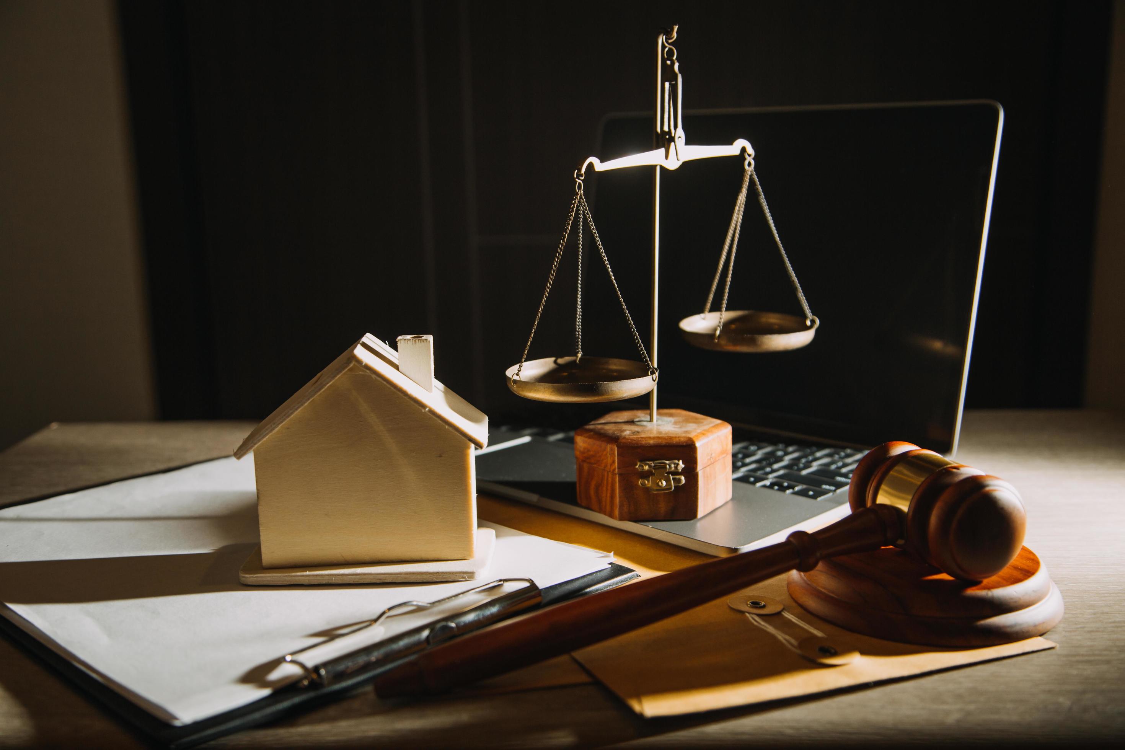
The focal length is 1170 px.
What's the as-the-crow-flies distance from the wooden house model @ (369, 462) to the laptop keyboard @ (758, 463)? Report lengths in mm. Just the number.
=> 242
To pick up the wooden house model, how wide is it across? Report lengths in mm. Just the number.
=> 103
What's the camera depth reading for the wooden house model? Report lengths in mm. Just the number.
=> 492
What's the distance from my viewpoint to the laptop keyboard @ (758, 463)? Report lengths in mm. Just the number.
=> 643
